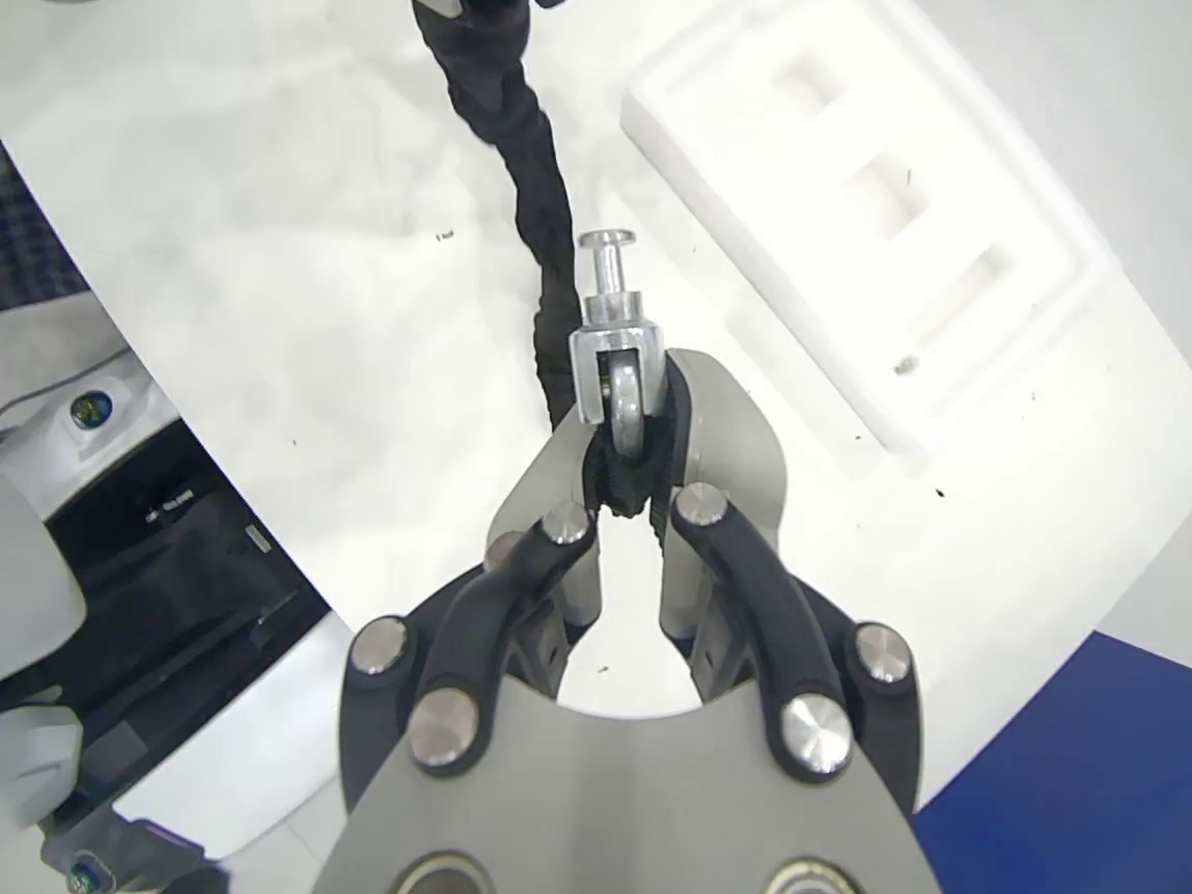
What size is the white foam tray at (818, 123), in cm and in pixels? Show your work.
Actual size ≈ 30.8 cm
Edges: (724, 9), (1017, 367)
Apparent size = √((1017 − 724)² + (367 − 9)²) = 463 px
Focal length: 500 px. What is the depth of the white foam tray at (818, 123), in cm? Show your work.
Distance = focal length × actual size ÷ apparent size = 500 × 30.8 ÷ 463 = 33.3 cm
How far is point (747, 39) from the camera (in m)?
0.319
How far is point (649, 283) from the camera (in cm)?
33.9
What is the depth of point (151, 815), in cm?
50.4
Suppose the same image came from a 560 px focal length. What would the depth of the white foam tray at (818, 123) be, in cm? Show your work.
Distance = focal length × actual size ÷ apparent size = 560 × 30.8 ÷ 463 = 37.3 cm
